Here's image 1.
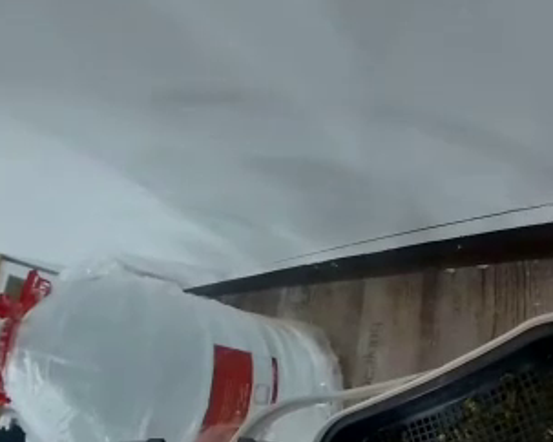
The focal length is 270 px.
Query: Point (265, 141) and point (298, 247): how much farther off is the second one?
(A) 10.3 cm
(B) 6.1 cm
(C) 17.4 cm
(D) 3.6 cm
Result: (C) 17.4 cm
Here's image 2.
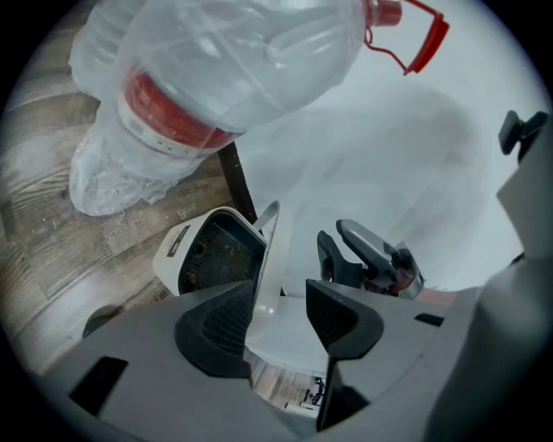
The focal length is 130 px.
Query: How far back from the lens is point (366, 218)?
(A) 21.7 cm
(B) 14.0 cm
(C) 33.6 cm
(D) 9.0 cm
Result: (C) 33.6 cm
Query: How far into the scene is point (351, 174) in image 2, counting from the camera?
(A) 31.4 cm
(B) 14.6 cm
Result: (A) 31.4 cm
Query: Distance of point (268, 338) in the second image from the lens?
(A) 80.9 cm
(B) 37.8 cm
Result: (B) 37.8 cm
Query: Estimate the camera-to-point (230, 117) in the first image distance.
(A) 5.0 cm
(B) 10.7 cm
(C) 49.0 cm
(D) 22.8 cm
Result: (D) 22.8 cm
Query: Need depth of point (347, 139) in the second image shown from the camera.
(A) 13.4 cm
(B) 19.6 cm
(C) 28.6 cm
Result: (C) 28.6 cm
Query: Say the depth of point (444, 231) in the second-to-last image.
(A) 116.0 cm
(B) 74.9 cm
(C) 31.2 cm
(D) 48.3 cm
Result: (C) 31.2 cm
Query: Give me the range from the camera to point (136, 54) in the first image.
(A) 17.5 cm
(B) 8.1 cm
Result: (A) 17.5 cm
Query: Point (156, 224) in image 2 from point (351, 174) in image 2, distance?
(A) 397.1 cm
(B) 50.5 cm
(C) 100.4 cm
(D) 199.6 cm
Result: (B) 50.5 cm
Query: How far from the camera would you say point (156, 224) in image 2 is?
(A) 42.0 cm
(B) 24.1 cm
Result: (B) 24.1 cm
